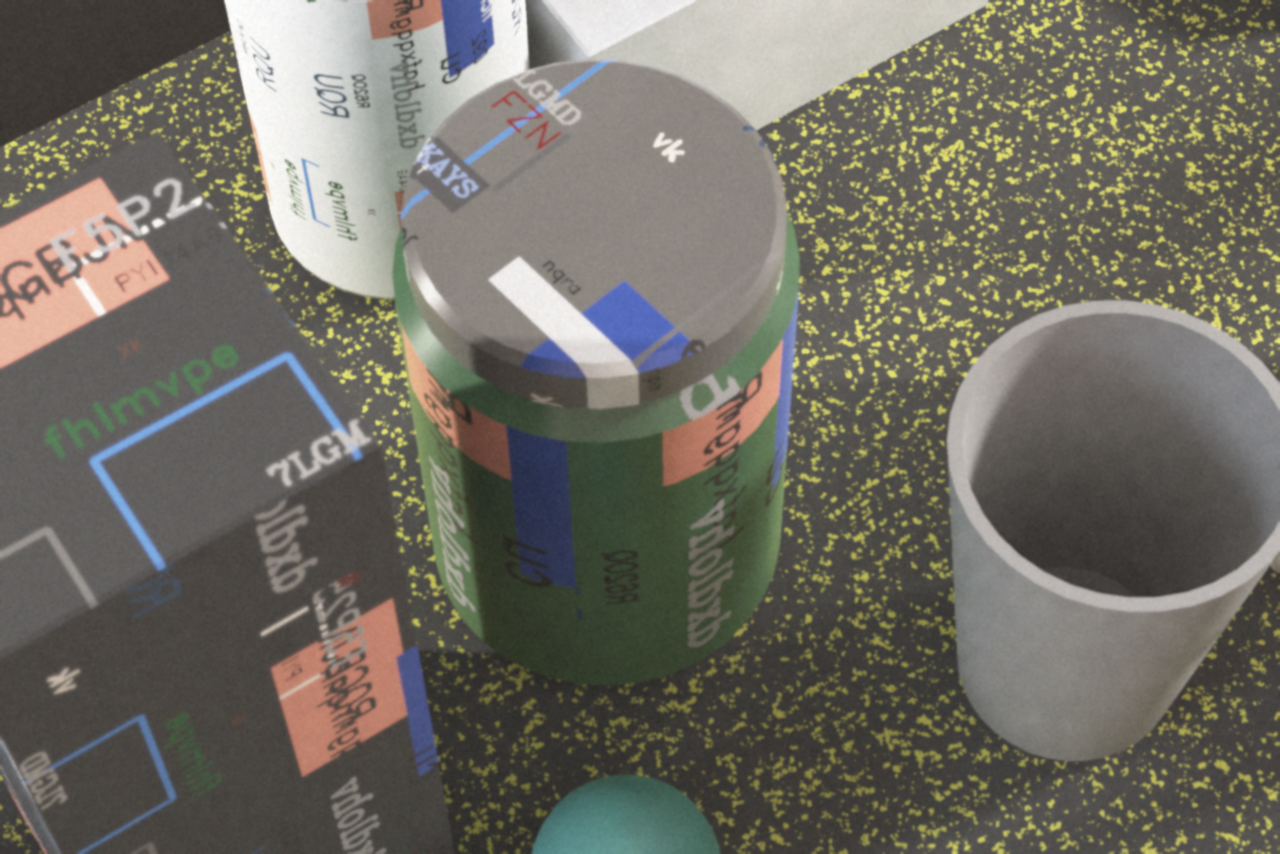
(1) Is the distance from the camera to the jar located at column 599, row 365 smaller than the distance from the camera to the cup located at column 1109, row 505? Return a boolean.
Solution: True
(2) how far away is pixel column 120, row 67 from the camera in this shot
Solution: Relative to the camera, pixel column 120, row 67 sits at a depth of 126.8 centimeters.
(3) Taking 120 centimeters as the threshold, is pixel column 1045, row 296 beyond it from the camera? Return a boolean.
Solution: False
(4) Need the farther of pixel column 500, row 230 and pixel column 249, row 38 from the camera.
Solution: Between pixel column 500, row 230 and pixel column 249, row 38, the one lying at greater depth is pixel column 249, row 38.
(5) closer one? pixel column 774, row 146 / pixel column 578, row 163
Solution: Of pixel column 774, row 146 and pixel column 578, row 163, the camera is closer to pixel column 578, row 163.
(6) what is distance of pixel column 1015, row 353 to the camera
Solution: Looking through the camera, pixel column 1015, row 353 is about 55.5 centimeters away.
